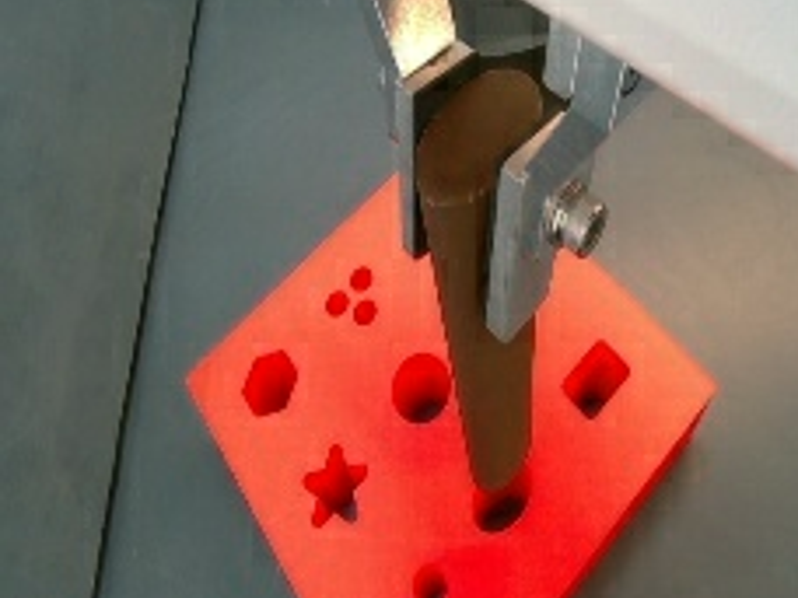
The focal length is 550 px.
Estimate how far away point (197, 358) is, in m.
0.414
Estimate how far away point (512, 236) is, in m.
0.114
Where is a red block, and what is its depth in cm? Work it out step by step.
Pixel: (330, 407)
Edge pixels: (271, 297), (568, 593)
Span in pixels = √((568 − 271)² + (593 − 297)²) = 419 px
True span ≈ 23.0 cm
Depth = focal length × true span / span in pixels = 550 × 23.0 / 419 = 30.2 cm
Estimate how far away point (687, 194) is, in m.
0.410
